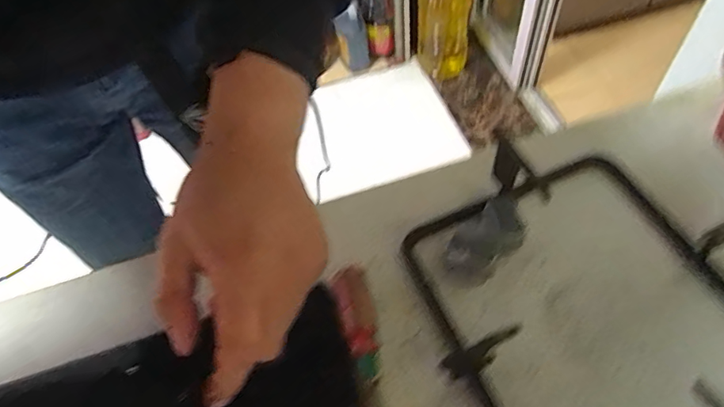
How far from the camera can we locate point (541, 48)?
4.593 feet

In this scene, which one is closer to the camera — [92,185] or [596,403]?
[596,403]

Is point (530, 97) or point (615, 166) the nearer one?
point (615, 166)

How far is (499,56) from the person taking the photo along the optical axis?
5.179ft

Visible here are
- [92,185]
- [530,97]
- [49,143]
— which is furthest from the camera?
[530,97]

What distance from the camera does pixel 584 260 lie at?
359mm

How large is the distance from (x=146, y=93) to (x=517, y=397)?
441mm

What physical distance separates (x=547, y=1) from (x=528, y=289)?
1137mm

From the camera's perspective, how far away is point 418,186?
0.413 metres

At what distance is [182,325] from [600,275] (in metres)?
0.289

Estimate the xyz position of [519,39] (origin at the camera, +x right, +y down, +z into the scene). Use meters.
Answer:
(0.484, -0.495, 1.491)

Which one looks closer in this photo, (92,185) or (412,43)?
(92,185)

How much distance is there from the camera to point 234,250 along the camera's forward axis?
24.5 cm

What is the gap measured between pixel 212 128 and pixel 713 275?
35.6cm

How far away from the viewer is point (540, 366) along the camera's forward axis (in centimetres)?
31.7

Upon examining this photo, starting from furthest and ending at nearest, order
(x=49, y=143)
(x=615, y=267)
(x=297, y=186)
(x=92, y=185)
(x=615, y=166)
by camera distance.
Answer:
(x=92, y=185)
(x=49, y=143)
(x=615, y=166)
(x=615, y=267)
(x=297, y=186)

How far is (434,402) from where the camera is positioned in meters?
0.314

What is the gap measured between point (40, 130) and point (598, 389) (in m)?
0.554

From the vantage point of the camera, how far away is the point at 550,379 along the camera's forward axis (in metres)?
0.311

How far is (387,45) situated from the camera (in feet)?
5.274

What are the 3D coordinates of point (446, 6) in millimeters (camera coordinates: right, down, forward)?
(253, -574, 1458)

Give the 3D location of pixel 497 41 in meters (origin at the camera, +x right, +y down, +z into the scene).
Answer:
(0.448, -0.524, 1.600)

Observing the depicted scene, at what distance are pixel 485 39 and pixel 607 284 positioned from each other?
4.710 feet
